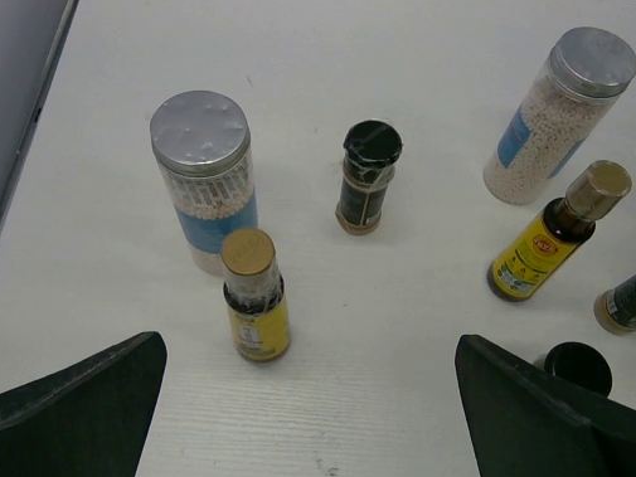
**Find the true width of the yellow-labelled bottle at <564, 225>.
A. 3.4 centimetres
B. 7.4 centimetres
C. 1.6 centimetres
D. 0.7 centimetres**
A

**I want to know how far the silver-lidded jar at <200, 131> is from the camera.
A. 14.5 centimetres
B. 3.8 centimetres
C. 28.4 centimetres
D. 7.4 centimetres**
C

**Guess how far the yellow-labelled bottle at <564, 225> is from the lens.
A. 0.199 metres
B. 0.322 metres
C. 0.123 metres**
B

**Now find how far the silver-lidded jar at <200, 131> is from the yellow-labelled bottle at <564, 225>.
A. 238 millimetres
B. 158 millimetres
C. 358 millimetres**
A

